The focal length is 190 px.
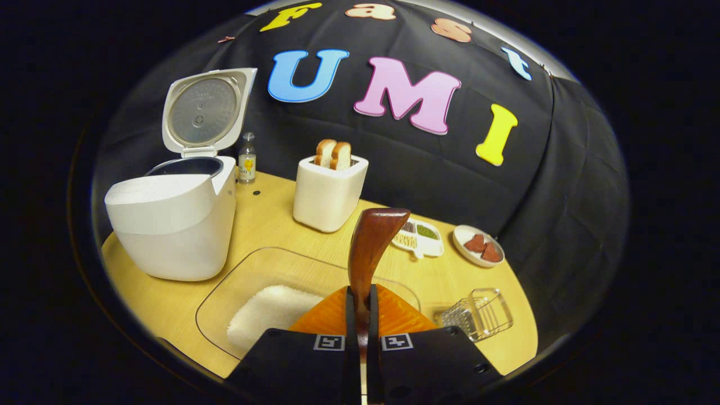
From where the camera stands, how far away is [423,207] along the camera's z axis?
70.7 cm

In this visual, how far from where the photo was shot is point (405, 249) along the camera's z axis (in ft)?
1.354

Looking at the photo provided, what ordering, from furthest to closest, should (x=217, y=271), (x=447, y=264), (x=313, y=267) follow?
(x=447, y=264) > (x=313, y=267) > (x=217, y=271)

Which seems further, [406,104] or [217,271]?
[406,104]

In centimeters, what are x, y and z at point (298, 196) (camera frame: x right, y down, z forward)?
(-13.7, -2.7, 38.4)

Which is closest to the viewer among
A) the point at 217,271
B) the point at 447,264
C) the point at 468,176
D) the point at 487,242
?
the point at 217,271

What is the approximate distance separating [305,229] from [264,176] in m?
0.391

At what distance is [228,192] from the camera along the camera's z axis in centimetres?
27.0

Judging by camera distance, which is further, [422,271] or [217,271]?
[422,271]

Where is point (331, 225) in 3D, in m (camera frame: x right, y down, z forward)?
(-0.065, 0.049, 0.404)

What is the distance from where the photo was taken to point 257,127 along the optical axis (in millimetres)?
596

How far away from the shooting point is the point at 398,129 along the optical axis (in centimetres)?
57.8

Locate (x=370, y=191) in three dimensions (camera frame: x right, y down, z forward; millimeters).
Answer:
(38, -66, 696)

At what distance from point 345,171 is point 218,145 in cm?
34.3

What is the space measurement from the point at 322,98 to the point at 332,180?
0.442m

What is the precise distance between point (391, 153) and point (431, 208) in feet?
0.983

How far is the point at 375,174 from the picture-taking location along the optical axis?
0.664 metres

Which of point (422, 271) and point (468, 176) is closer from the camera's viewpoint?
point (422, 271)

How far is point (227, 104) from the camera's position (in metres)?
0.265

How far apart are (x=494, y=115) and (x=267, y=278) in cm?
93.6

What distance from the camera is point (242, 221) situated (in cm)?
37.7

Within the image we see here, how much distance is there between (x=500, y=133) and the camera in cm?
52.1

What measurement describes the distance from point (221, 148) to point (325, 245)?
14.87 inches
